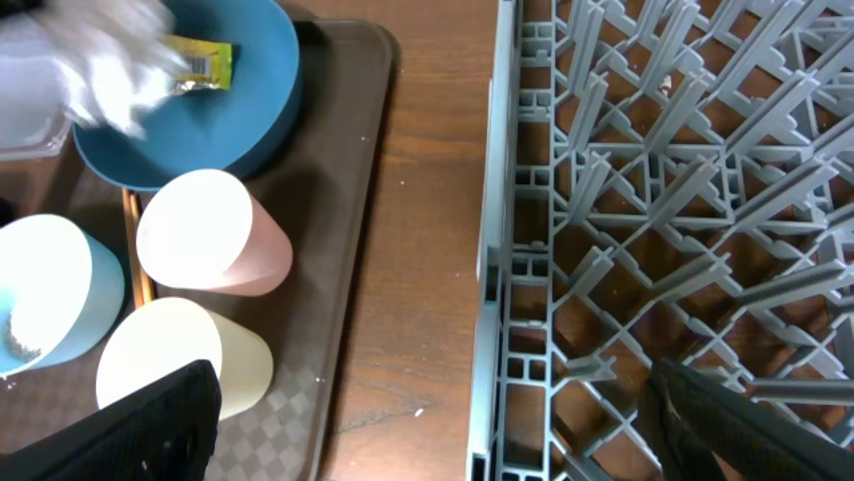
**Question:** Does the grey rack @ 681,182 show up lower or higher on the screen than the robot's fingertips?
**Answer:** Higher

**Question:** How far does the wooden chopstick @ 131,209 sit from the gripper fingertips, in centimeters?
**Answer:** 38.2 cm

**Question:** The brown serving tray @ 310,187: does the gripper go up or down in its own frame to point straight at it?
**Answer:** Down

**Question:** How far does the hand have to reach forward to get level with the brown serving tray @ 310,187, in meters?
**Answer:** 0.268 m

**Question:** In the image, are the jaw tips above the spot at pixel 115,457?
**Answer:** Yes

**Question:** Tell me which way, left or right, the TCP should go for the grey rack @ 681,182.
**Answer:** Right

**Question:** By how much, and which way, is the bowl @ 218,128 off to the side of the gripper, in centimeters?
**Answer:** Left 18.6 cm

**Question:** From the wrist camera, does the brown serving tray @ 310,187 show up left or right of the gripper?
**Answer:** Left

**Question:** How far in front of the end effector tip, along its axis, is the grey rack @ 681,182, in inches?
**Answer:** 6.5 in

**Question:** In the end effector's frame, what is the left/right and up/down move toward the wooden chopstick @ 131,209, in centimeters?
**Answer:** Left 25.6 cm, down 6.1 cm

